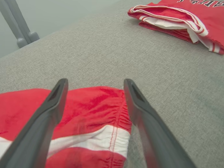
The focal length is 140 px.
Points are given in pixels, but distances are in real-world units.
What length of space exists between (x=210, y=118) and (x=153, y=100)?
0.070 m

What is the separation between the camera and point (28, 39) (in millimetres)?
572

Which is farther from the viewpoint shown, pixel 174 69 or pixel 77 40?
pixel 77 40

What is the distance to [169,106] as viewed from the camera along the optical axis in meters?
0.195

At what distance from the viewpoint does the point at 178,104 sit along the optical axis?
7.80 inches

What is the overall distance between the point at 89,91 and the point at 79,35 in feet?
0.627

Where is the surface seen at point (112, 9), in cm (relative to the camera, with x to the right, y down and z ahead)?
(0.2, -21.9, 40.3)

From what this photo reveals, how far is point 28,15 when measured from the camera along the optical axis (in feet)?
1.725

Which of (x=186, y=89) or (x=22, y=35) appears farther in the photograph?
(x=22, y=35)

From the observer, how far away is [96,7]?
77.1 centimetres

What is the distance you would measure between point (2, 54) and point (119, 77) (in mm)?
563

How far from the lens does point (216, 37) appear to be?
10.19 inches

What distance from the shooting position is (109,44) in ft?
0.903

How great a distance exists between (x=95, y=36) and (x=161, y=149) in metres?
0.274

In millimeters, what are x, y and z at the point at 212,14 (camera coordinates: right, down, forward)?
(205, -142, 299)

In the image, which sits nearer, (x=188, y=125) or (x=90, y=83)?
(x=188, y=125)

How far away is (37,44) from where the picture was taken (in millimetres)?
308
